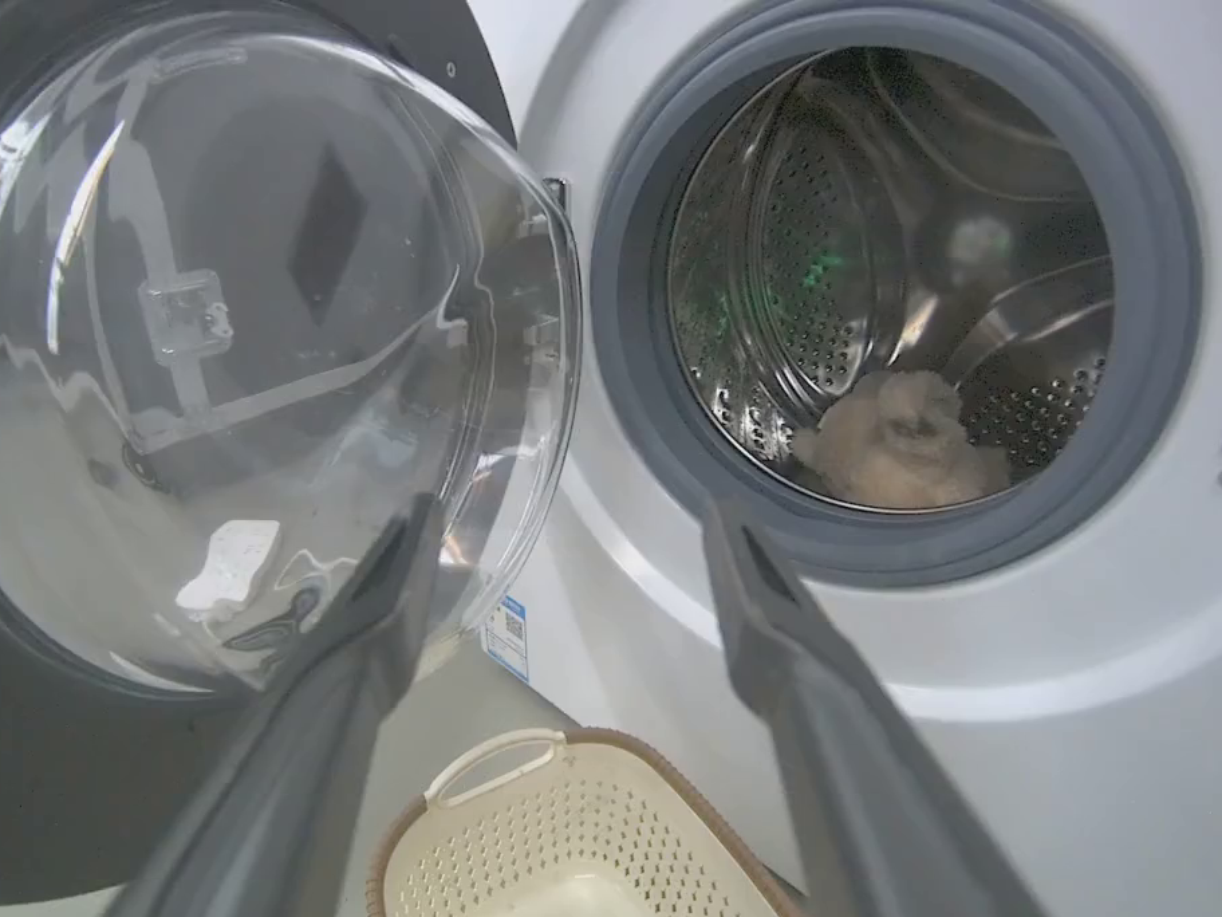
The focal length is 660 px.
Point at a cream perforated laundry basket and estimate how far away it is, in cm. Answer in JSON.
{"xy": [574, 862], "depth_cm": 56.8}
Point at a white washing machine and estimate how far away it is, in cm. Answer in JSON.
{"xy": [823, 196], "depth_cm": 70.6}
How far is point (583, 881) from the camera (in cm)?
56.3
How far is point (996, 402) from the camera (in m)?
0.650
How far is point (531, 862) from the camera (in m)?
0.556
